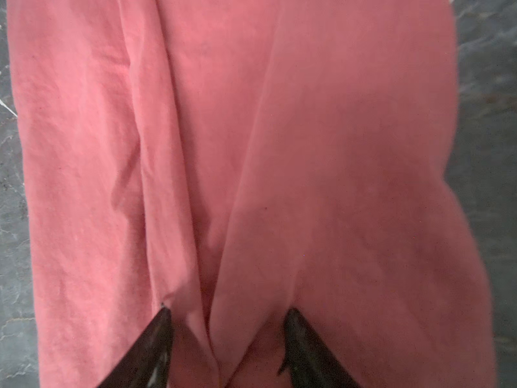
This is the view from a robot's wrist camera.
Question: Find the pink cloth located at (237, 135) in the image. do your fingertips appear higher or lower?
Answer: lower

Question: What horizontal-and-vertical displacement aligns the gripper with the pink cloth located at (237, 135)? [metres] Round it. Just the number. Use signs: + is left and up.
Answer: [+0.00, +0.06]

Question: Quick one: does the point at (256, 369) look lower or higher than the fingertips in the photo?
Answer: lower

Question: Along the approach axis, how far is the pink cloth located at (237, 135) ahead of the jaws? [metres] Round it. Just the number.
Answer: 0.04

